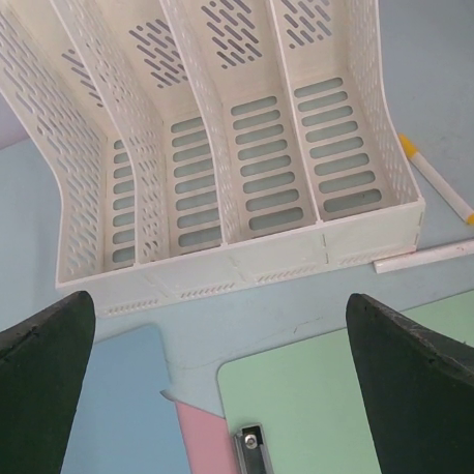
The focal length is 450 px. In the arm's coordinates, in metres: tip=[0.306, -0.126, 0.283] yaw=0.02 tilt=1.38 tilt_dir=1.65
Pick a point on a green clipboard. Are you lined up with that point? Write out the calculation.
Green clipboard: at (288, 387)
Going straight down, the gripper lands at: (306, 415)
Offset right in the picture: about -0.014 m
Offset up in the picture: about 0.024 m
Picture right, in the arm's axes = (cos(yaw), sin(yaw)) = (cos(0.02), sin(0.02)) = (1.000, 0.020)
Picture up, in the arm's axes = (-sin(yaw), cos(yaw)) = (-0.020, 1.000)
Move = offset right * picture right + offset up * picture up = -0.014 * (1.000, 0.020) + 0.024 * (-0.020, 1.000) = (-0.014, 0.024) m
Goal = tip + move = (0.306, -0.126) + (-0.014, 0.024) = (0.292, -0.102) m
Length of the move = sqrt((-0.014)^2 + 0.024^2) = 0.028 m
Lined up (within 0.02 m)? 0.028 >= 0.02, so no
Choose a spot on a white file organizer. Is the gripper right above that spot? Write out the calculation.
White file organizer: at (169, 83)
Going straight down, the gripper lands at: (306, 415)
Offset right in the picture: about -0.120 m
Offset up in the picture: about 0.366 m
Picture right, in the arm's axes = (cos(yaw), sin(yaw)) = (cos(0.02), sin(0.02)) = (1.000, 0.020)
Picture up, in the arm's axes = (-sin(yaw), cos(yaw)) = (-0.020, 1.000)
Move = offset right * picture right + offset up * picture up = -0.120 * (1.000, 0.020) + 0.366 * (-0.020, 1.000) = (-0.127, 0.364) m
Goal = tip + move = (0.306, -0.126) + (-0.127, 0.364) = (0.179, 0.238) m
Length of the move = sqrt((-0.127)^2 + 0.364^2) = 0.386 m
Lined up (within 0.02 m)? 0.386 >= 0.02, so no
